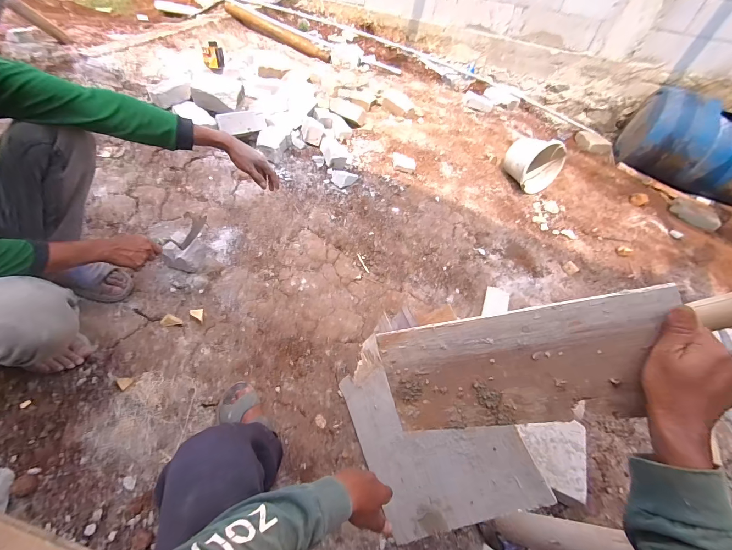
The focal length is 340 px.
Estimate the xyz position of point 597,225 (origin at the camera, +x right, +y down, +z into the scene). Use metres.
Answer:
(1.254, -0.269, 1.820)

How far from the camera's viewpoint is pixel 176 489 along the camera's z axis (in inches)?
14.73

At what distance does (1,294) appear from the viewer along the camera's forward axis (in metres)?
0.560

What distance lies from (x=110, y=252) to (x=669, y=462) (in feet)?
3.606

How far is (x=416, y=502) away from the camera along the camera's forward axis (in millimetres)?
741

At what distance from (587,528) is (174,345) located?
103.0cm

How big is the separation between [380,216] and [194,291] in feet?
2.584

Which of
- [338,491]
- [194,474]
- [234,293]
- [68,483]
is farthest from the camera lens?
[234,293]

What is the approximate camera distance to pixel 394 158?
165.0 cm

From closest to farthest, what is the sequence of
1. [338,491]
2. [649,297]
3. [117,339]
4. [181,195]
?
[649,297]
[338,491]
[117,339]
[181,195]

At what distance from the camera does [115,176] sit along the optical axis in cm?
127.4

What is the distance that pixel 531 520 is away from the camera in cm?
69.4

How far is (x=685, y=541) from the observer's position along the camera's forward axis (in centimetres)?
28.3

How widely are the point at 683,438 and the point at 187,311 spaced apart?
108.7 centimetres

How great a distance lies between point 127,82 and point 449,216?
5.669 feet

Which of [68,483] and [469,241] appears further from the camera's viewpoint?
[469,241]

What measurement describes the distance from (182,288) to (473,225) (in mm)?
1200

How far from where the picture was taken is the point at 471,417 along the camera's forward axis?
1.418ft

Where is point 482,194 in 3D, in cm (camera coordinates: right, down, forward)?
(60.4, -41.8, 174.6)

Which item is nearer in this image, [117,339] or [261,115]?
[117,339]

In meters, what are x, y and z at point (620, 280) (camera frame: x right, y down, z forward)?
(1.207, 0.027, 1.593)

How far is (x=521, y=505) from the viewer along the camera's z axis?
1.810ft

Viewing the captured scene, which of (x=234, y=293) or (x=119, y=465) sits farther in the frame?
(x=234, y=293)
